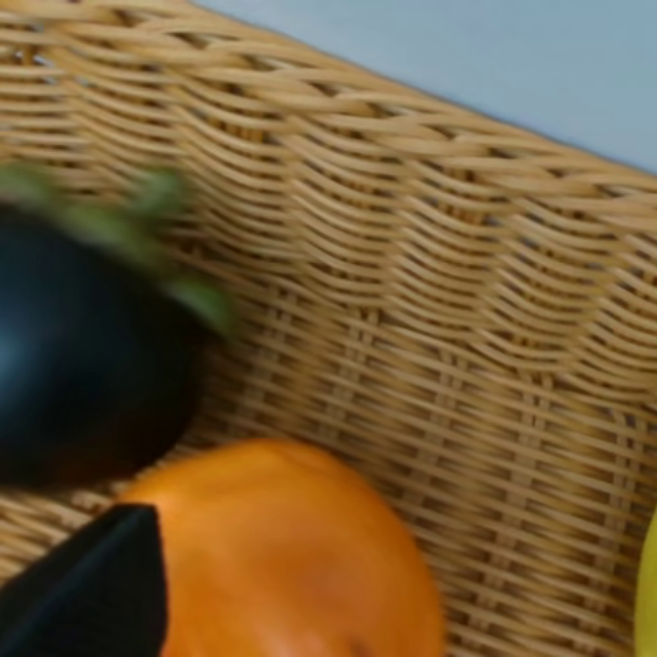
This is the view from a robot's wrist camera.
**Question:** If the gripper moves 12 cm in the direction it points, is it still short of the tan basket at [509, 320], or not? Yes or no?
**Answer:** No

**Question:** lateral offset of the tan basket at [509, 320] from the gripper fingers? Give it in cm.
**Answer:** Compared with the fingertips, the tan basket at [509, 320] sits off to the side by 1.3 cm right.

